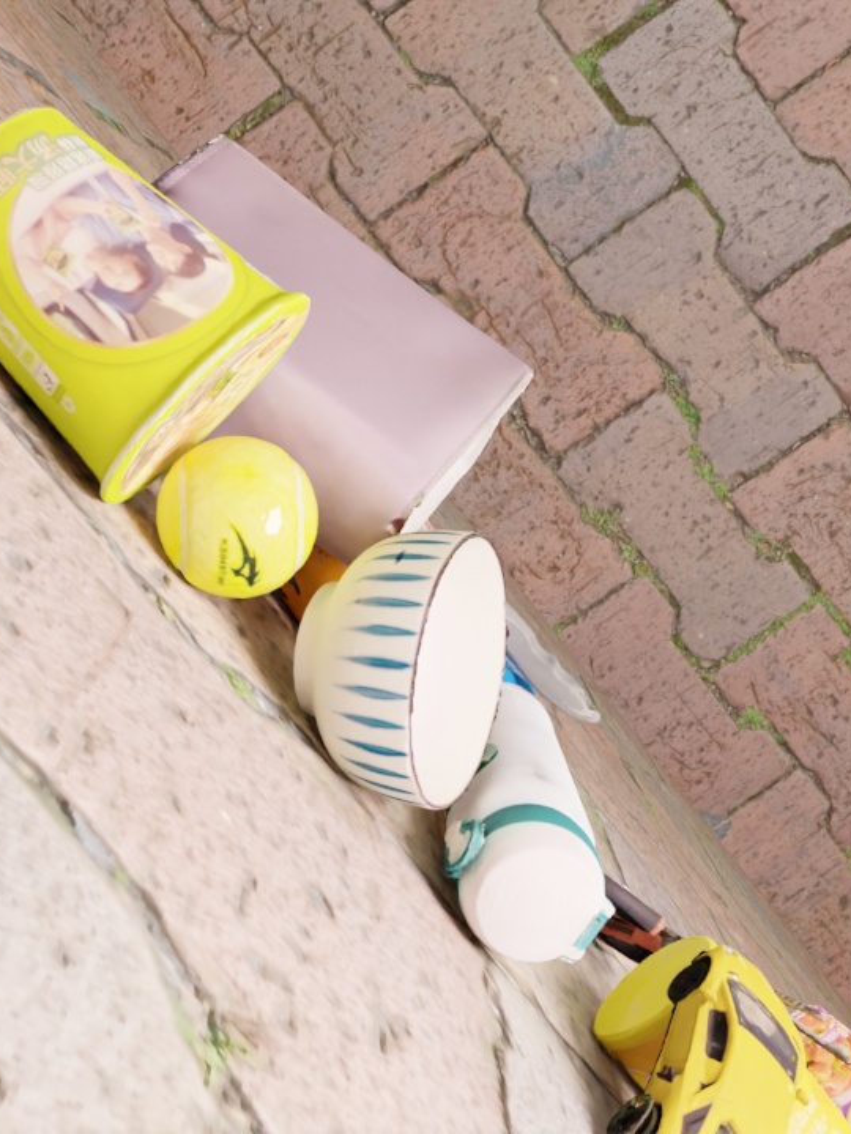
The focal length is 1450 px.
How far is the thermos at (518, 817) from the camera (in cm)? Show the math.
Edge pixels: (502, 683), (596, 937)
Real size across the view ≈ 12.9 cm
Size in the image = √((596 − 502)² + (937 − 683)²) = 271 px
Distance = focal length × real size ÷ size in the image = 1450 × 12.9 ÷ 271 = 69.0 cm
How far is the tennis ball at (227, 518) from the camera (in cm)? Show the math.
Edge pixels: (240, 435), (240, 599)
Real size across the view ≈ 6.7 cm
Size in the image = 599 − 435 = 164 px
Distance = focal length × real size ÷ size in the image = 1450 × 6.7 ÷ 164 = 59.2 cm
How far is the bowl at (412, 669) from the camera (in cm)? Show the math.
Edge pixels: (421, 530), (421, 807)
Real size across the view ≈ 11.7 cm
Size in the image = 807 − 530 = 277 px
Distance = focal length × real size ÷ size in the image = 1450 × 11.7 ÷ 277 = 61.2 cm
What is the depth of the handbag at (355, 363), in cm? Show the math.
Edge pixels: (157, 179), (491, 437)
Real size across the view ≈ 20.0 cm
Size in the image = √((491 − 157)² + (437 − 179)²) = 422 px
Distance = focal length × real size ÷ size in the image = 1450 × 20.0 ÷ 422 = 68.7 cm
